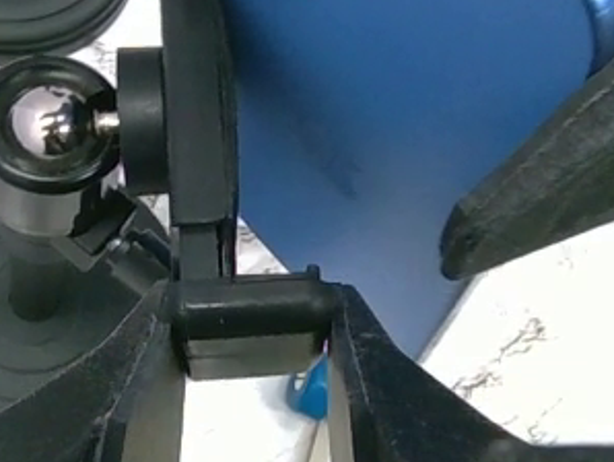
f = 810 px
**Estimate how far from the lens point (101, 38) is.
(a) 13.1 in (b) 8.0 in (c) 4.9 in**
(a)

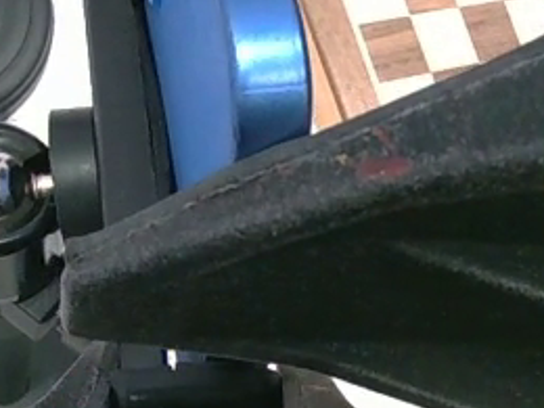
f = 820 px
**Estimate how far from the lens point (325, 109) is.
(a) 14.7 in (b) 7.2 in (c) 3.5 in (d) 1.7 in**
(a)

